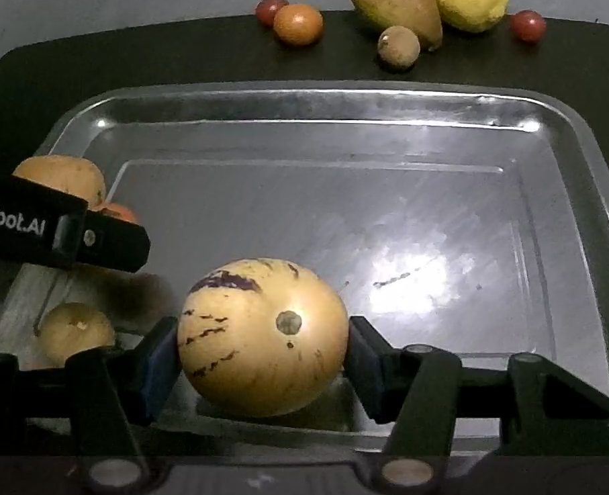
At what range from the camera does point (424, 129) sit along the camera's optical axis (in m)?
0.26

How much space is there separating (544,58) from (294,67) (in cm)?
17.8

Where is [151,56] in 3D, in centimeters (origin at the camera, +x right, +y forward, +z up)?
(-11.3, 33.7, 14.2)

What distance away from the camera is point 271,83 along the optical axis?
27.1cm

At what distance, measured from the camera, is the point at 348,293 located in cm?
19.8

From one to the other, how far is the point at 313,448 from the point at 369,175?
13.4cm

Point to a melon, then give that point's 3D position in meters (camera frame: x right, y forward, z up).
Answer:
(261,336), at (-0.011, 0.123, -0.023)

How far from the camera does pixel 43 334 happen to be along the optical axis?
168 mm

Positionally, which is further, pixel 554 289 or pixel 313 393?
pixel 554 289

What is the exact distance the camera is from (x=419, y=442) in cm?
6.9

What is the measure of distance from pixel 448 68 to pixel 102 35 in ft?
0.94

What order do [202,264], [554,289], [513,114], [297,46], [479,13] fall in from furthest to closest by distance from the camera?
[297,46] > [479,13] > [513,114] > [202,264] > [554,289]

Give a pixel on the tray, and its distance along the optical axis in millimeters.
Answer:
(587,172), 213 millimeters

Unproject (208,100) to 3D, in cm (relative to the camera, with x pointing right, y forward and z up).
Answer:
(-5.5, 27.2, 8.4)

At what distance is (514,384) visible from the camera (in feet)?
0.28

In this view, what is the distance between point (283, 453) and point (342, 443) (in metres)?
0.02

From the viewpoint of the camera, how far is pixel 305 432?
16.2 centimetres

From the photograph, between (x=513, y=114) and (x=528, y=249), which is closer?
(x=528, y=249)

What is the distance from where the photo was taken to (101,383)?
0.276 ft
